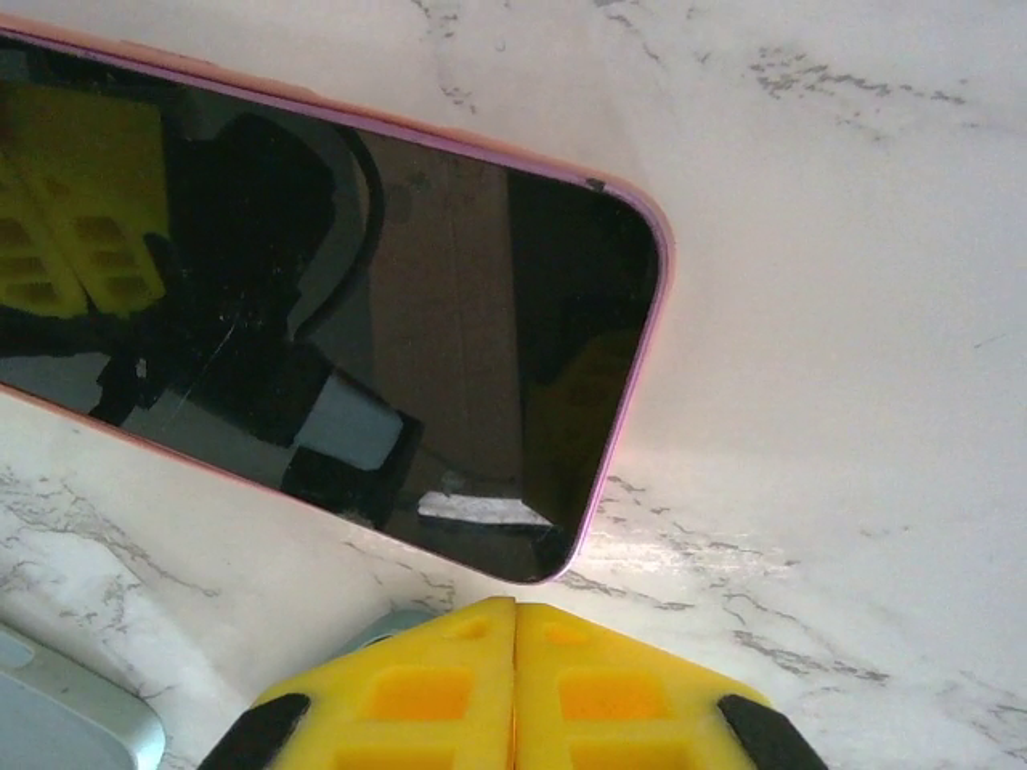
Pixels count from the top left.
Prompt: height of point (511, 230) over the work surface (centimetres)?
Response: 1.7 cm

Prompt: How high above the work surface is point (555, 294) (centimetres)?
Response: 1.7 cm

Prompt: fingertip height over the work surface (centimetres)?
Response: 3.7 cm

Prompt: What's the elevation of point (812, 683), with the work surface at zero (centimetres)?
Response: 0.0 cm

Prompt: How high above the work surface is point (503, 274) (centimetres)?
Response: 1.7 cm

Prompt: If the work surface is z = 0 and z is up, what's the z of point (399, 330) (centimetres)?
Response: 1.6 cm

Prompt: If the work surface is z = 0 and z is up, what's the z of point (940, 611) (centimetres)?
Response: 0.0 cm

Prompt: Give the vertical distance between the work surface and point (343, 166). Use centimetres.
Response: 1.6 cm

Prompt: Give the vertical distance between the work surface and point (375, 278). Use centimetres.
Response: 1.6 cm

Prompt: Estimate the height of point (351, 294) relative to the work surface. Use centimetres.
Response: 1.5 cm

